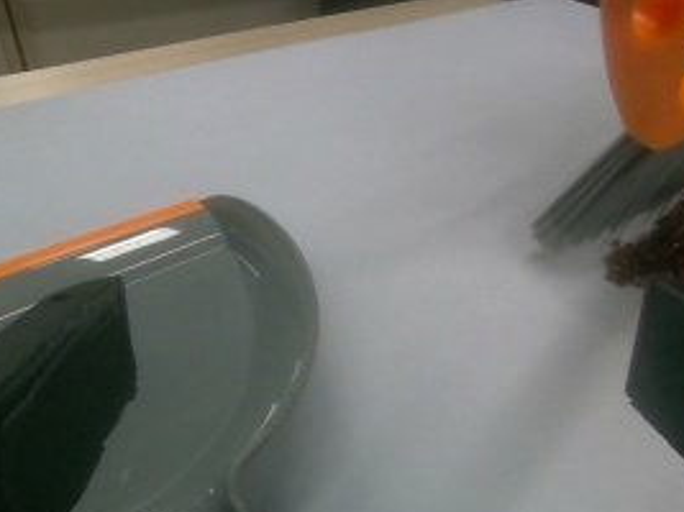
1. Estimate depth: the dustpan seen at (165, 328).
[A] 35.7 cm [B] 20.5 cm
[B] 20.5 cm
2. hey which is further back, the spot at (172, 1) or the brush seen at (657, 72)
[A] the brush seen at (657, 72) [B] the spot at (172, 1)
[B] the spot at (172, 1)
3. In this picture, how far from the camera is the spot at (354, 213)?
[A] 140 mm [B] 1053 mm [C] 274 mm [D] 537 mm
[C] 274 mm
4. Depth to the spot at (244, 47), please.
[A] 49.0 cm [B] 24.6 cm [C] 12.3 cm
[A] 49.0 cm
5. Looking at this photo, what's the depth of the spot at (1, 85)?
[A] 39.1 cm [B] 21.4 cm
[A] 39.1 cm
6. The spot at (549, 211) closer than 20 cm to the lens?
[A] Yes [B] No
[B] No
